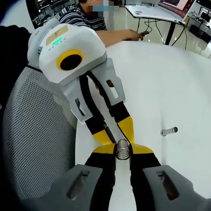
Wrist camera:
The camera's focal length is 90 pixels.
Depth of the small steel spring at (123, 149) from the viewer (centimeters)?
The distance from the camera to the small steel spring at (123, 149) is 10.2 cm.
Please report the distance between the lens and the surface at (170, 158). In centimeters, please.
The camera depth at the surface at (170, 158) is 15.6 cm.
Of the surface at (141, 107) and the surface at (108, 128), which is a longer way from the camera?
For the surface at (141, 107) versus the surface at (108, 128), the deeper object is the surface at (141, 107).
Depth to the surface at (114, 63), please. In centimeters, please.
In this image, the depth of the surface at (114, 63) is roughly 29.7 cm.
Distance of the surface at (63, 91) from the lens (centimeters)?
The depth of the surface at (63, 91) is 12.4 cm.
How far does the surface at (178, 142) lie from the point of view of this shot (centimeters)?
From the viewpoint of this photo, the surface at (178, 142) is 16.6 cm away.
From this vantage point, how far off is the surface at (185, 95) (centimeters)?
In this image, the depth of the surface at (185, 95) is roughly 20.8 cm.
